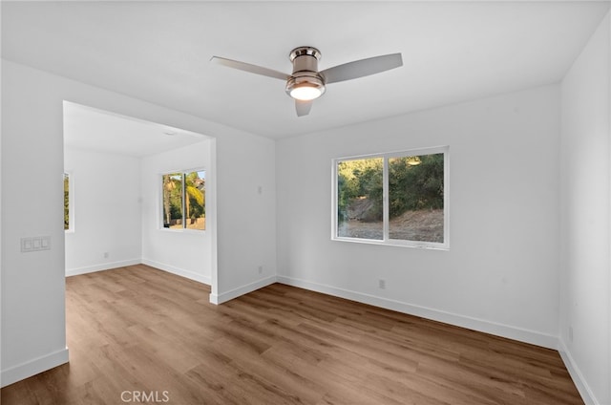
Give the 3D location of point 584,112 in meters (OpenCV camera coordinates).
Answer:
(2.02, -0.65, 1.84)

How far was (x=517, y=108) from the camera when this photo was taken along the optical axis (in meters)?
2.50

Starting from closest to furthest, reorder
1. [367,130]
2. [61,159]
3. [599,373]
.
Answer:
[599,373]
[61,159]
[367,130]

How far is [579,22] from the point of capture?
1.54 m

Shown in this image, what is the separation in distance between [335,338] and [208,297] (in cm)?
207

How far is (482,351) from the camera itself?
235 centimetres

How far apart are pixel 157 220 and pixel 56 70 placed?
3.83 meters

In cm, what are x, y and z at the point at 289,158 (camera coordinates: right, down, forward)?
(-26, -74, 424)

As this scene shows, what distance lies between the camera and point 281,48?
1744 millimetres

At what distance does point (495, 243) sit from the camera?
263 centimetres

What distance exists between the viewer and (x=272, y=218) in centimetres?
440

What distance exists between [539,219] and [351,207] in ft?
6.67

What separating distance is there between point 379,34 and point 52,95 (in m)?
2.66

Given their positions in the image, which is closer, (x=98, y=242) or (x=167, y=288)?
(x=167, y=288)

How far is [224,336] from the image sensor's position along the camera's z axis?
2.63 meters

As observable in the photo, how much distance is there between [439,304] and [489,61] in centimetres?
246

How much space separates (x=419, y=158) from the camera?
3.16 meters

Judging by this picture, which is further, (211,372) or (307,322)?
(307,322)

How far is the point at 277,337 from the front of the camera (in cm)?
261

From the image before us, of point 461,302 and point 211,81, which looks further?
point 461,302

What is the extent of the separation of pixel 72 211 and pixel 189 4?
545 centimetres

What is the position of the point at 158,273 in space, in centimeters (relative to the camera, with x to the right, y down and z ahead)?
(-291, 140, 500)

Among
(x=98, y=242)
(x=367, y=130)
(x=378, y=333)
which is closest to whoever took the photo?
(x=378, y=333)
